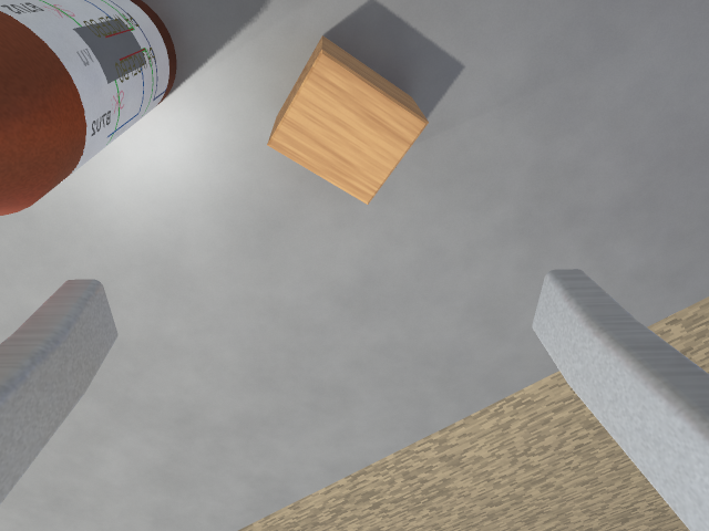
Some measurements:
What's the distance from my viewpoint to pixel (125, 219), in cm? ~30.9 cm
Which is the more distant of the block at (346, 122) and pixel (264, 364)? pixel (264, 364)
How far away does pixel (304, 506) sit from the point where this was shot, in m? ~2.068 m
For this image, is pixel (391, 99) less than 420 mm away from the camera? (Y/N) Y
